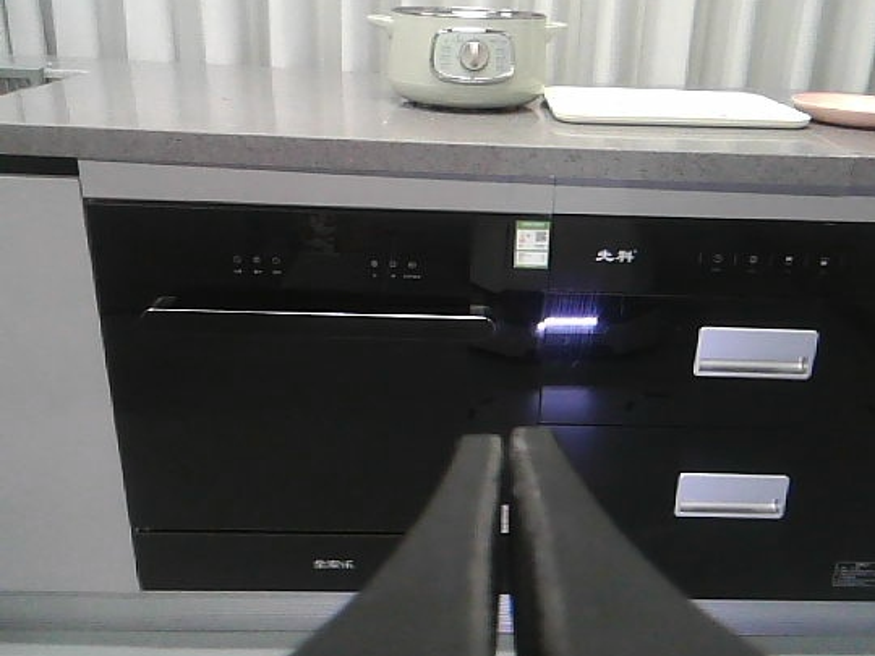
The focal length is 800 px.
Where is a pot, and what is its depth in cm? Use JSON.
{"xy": [456, 57], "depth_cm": 111.4}
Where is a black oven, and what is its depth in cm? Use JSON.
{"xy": [742, 381], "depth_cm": 112.0}
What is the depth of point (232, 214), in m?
1.006
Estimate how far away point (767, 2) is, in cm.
154.6
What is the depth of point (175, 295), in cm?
103.8
